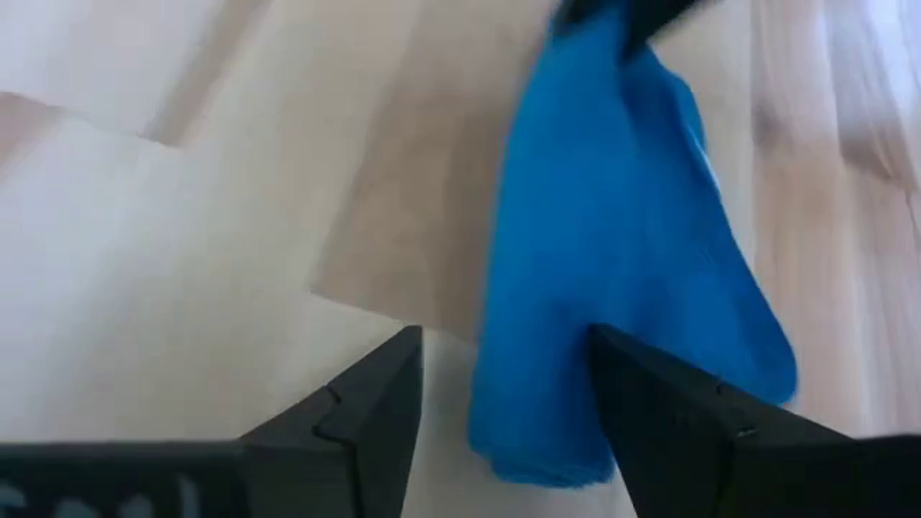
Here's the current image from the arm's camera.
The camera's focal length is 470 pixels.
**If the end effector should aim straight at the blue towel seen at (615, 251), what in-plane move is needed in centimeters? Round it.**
right: 3 and up: 1

